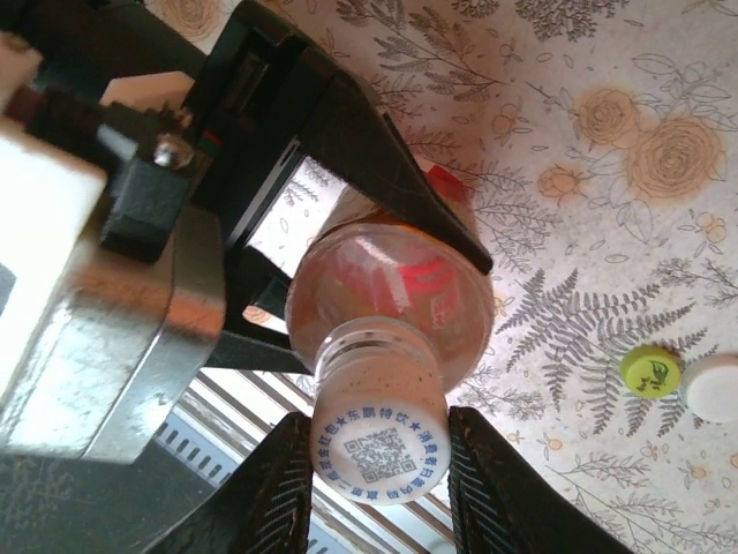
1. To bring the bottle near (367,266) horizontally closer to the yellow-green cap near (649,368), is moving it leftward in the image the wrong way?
yes
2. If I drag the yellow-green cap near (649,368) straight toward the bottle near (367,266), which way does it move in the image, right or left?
left
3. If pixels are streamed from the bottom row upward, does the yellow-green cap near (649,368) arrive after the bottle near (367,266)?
no
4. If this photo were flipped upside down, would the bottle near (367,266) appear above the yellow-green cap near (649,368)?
no
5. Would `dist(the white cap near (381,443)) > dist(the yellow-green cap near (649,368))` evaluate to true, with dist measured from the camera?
no
